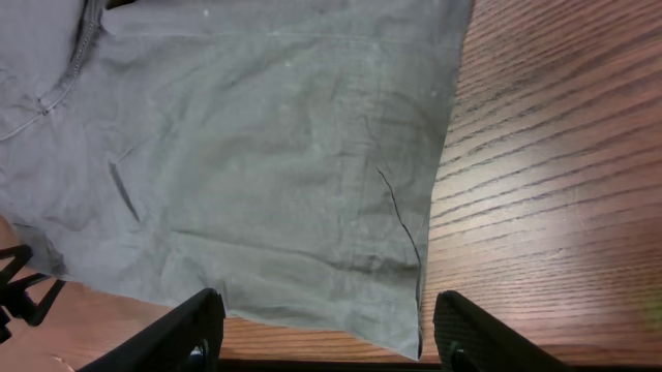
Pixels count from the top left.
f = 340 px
lateral and vertical TCP move to the cloth at <223, 125> (cm): left: 7.2, then up: 1.3
fingertips to the cloth at <223, 125> along approach axis (cm): 15.4
